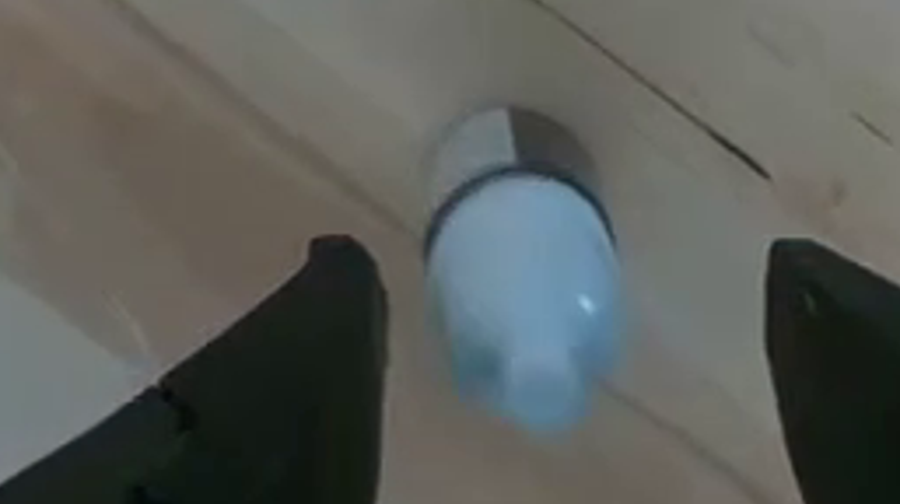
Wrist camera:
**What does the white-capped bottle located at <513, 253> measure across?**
1.8 cm

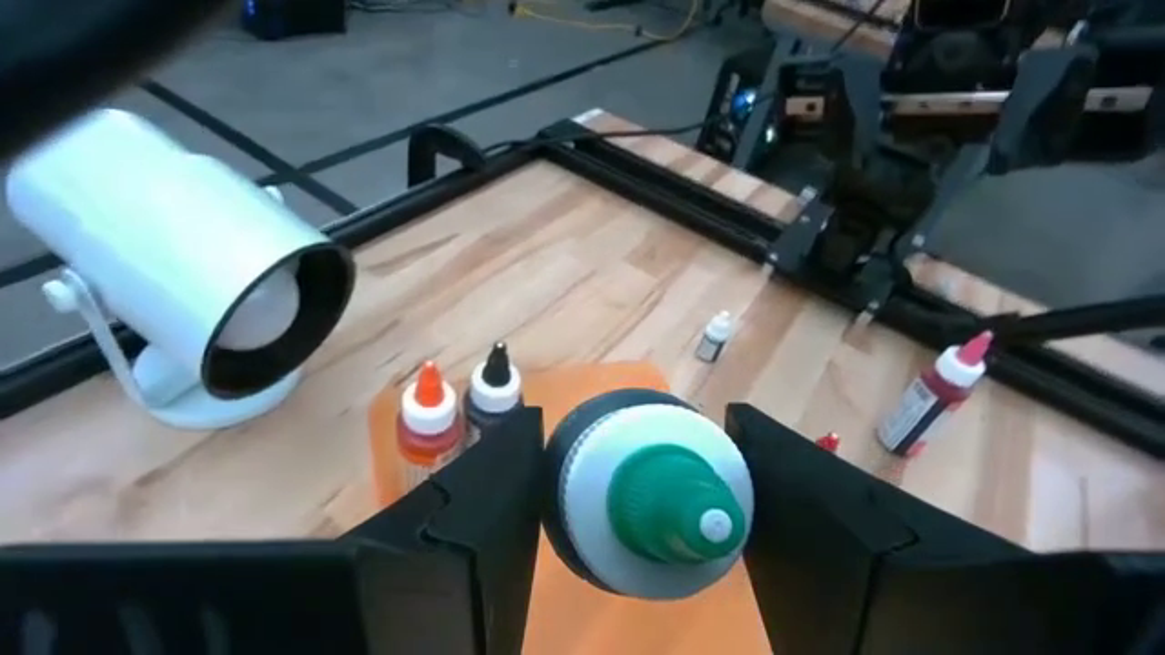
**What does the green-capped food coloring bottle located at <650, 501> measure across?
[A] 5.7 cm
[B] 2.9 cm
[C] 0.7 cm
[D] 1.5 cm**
B

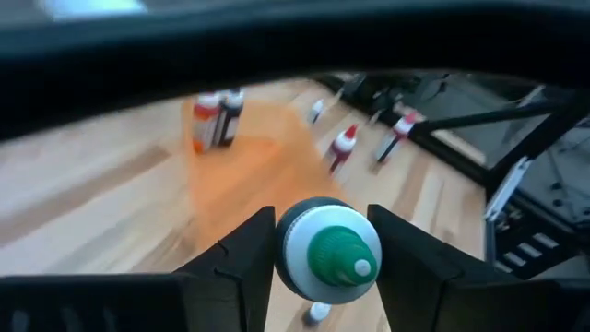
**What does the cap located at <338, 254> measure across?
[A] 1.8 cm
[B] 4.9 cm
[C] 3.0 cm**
A

